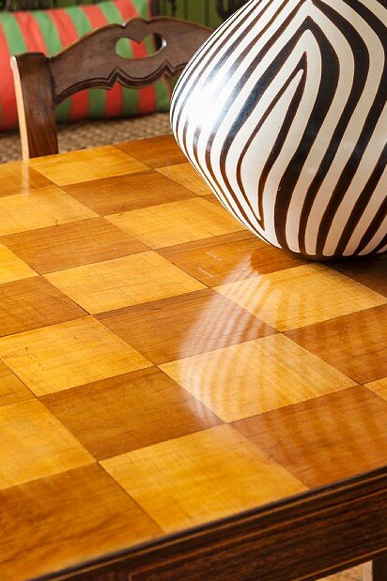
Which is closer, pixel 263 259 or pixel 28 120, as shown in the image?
pixel 263 259

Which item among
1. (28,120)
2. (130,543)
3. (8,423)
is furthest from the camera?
(28,120)

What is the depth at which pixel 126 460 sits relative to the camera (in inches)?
29.5

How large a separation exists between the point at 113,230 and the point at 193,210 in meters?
0.11

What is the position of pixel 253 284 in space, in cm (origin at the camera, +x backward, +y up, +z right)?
(-104, 1, 6)

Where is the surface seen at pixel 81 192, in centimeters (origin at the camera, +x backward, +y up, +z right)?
(-132, 12, -14)

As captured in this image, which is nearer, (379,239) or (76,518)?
(76,518)

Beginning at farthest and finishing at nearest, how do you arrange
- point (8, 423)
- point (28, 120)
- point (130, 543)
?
point (28, 120) > point (8, 423) > point (130, 543)

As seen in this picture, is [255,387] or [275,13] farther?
[275,13]

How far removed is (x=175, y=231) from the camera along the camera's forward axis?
3.90ft

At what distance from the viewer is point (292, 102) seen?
3.21ft

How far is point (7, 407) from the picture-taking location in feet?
2.71

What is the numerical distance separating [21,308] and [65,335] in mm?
80

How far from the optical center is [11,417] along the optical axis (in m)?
0.81

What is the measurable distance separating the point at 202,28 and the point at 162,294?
797 millimetres

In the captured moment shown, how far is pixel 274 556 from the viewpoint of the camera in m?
0.73

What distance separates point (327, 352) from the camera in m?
0.90

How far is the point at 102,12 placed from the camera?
2.99m

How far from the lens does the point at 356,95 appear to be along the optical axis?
3.19 ft

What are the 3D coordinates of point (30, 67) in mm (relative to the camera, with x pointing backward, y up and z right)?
(-1574, 324, -237)

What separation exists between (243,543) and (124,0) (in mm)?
2545

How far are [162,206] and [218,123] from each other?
0.26 meters

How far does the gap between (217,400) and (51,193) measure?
1.86ft
